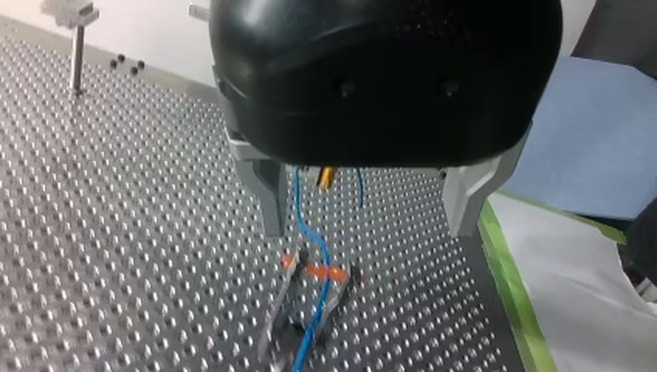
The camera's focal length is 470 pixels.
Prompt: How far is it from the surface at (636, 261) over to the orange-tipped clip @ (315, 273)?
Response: Estimated: 61.6 cm.

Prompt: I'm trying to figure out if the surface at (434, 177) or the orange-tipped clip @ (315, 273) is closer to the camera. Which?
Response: The orange-tipped clip @ (315, 273) is closer to the camera.

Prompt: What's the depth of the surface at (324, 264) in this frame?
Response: Its depth is about 46.7 cm.

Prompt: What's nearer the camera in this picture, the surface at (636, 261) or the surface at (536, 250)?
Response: The surface at (536, 250) sits closer.

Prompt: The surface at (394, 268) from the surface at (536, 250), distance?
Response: Around 28.2 cm, point to point.

